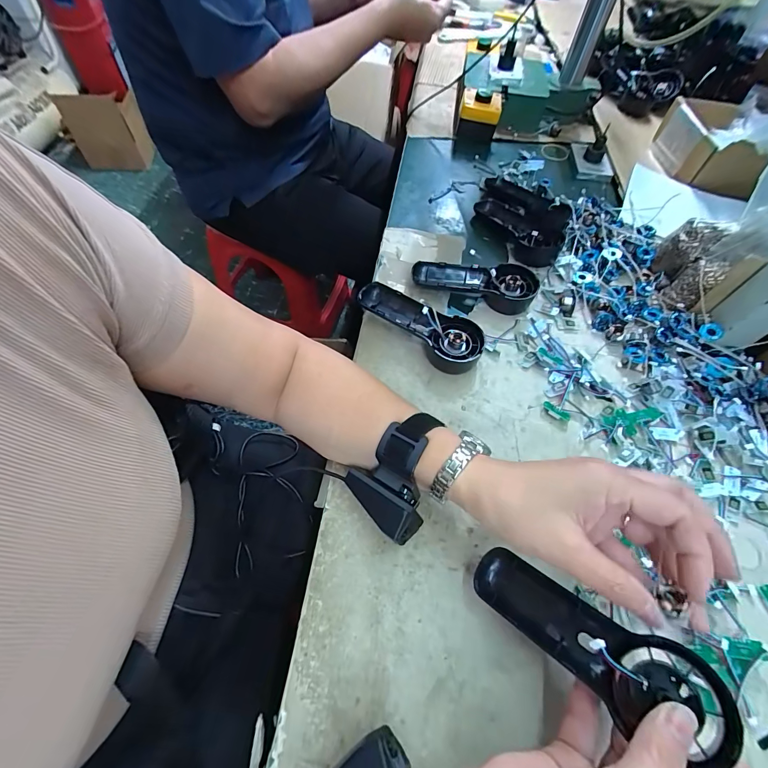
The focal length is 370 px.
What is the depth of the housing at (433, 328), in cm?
42.6
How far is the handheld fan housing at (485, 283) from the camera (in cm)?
46.1
